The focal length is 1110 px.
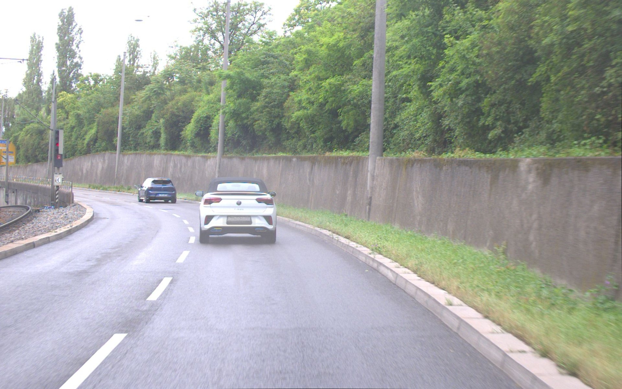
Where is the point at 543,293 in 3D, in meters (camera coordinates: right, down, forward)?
(2.39, 1.05, 11.32)

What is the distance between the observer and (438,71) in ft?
93.2

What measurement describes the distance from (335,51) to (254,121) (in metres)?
19.7

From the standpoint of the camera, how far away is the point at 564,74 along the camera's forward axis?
55.9 ft

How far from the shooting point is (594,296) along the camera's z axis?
35.6ft

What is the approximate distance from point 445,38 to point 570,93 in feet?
32.4

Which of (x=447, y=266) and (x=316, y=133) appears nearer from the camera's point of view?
(x=447, y=266)

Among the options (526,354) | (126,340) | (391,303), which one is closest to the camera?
(526,354)

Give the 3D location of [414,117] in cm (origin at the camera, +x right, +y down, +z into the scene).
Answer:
(323, -222, 3408)

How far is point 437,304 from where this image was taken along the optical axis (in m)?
12.6

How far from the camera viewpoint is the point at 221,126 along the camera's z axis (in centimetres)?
6788

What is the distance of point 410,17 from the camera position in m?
27.6

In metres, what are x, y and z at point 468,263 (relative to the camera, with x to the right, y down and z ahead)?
(2.21, 1.00, 15.37)

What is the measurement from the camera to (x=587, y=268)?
39.4ft

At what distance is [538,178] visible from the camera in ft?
48.2

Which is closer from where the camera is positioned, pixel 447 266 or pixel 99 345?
pixel 99 345

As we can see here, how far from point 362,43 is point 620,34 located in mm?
26031

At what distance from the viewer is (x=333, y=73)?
43372 millimetres

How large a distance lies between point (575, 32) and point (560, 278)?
413 cm

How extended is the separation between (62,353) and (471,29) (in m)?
17.1

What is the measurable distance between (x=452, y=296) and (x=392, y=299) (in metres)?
1.40

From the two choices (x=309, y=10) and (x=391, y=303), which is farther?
(x=309, y=10)

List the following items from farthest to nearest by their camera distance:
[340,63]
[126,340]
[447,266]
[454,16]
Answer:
[340,63], [454,16], [447,266], [126,340]
